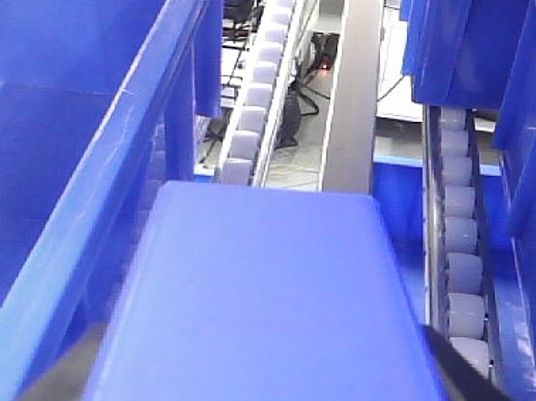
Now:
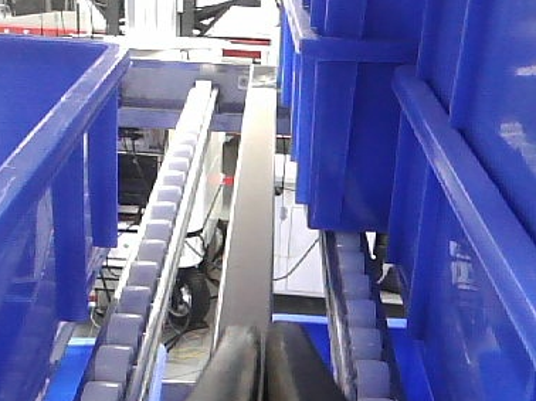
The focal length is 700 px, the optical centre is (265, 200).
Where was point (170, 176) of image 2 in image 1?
[272, 29]
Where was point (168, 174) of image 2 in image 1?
[269, 27]
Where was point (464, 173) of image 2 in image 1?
out of view
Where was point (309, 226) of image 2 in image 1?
[413, 96]
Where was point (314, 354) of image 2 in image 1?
on the gripper
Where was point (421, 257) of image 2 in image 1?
[532, 166]
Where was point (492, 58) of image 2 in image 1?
out of view
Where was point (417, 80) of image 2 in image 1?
out of view
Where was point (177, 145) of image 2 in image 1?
out of view
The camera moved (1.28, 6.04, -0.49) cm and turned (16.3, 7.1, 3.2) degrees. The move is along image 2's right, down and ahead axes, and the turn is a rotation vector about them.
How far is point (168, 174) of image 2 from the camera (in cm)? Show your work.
In image 1: (269, 27)
Lens distortion: small
With the camera's turn undone = (269, 27) rotated by (-16.3, -7.1, -3.2) degrees = (178, 232)
Disparity in y = 232 - 174 = 58 px
Pixels from centre = 232 - 200 = 32 px
Depth = (focal length * move down - pixels from centre * move ahead) / disparity = (700 * 6.04 - 32 * (-0.49)) / 58 = (4228 - (-15.68)) / 58 = 4243.68 / 58 = 73.2 cm
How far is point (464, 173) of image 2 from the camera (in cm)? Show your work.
In image 1: out of view, so can't triangulate
Depth ≈ 35.3 cm
